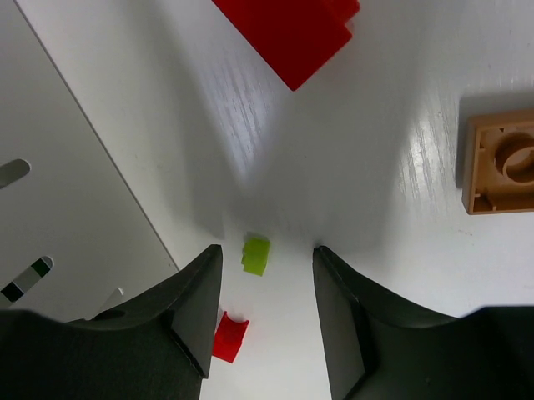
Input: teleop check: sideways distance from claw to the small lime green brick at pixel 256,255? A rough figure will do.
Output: left by 5 mm
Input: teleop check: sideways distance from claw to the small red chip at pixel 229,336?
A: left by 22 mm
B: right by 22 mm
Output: A
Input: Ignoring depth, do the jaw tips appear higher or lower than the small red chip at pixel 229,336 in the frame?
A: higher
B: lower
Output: A
